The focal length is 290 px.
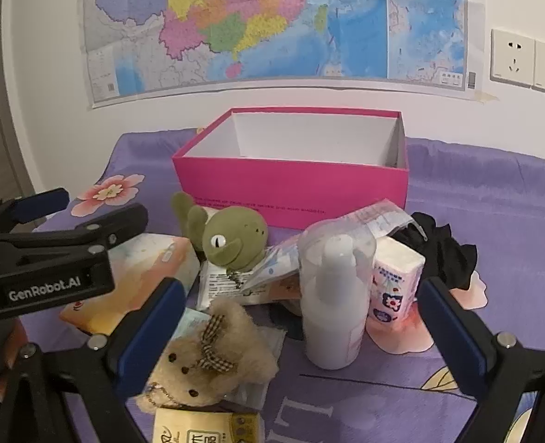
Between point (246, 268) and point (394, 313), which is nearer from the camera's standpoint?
point (394, 313)

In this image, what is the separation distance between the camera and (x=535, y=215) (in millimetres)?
296

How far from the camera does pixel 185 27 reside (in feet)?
1.495

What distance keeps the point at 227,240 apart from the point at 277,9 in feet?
1.302

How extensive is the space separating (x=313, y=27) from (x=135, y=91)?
0.454 meters

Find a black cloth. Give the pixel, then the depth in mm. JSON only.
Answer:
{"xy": [443, 253], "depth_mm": 218}

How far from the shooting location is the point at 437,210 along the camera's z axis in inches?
13.64

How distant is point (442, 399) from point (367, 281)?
0.123 metres

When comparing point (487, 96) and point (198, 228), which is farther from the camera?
point (487, 96)

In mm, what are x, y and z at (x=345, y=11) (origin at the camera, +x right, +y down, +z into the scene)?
(108, -331, 349)

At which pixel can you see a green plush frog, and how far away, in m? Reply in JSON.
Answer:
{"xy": [230, 237], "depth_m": 0.253}

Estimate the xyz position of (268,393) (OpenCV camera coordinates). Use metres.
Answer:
(-0.006, 0.130, 0.188)

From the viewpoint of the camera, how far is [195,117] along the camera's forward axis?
1.868 feet

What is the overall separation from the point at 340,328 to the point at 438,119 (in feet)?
1.318

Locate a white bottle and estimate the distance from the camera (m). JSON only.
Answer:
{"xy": [335, 304], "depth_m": 0.152}

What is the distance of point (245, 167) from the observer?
317mm

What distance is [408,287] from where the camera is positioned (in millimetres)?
188

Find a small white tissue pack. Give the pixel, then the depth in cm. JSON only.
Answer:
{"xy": [392, 286], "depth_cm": 19.1}

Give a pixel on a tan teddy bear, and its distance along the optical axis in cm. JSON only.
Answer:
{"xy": [205, 362], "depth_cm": 16.7}

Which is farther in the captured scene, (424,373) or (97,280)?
(424,373)

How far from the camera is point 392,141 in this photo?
40.4 cm

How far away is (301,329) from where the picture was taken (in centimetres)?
23.2
